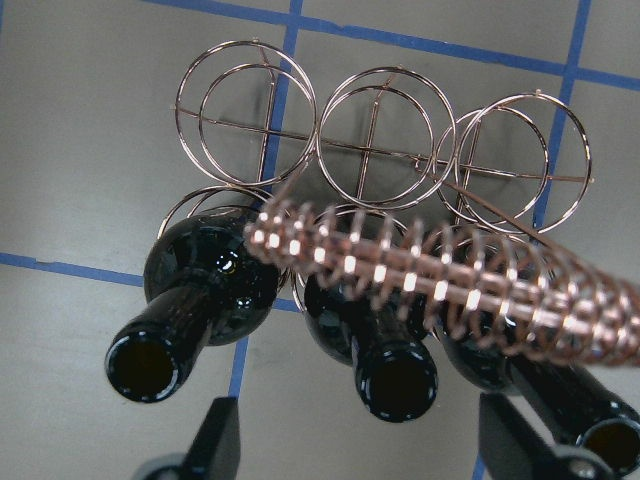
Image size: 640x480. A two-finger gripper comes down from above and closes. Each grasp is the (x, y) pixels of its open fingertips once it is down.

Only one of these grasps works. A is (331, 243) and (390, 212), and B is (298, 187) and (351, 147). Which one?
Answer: B

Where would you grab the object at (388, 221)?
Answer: [[300, 195], [394, 188]]

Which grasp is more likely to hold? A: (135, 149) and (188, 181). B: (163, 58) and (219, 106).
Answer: B

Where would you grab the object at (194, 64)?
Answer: [[174, 70], [208, 93]]

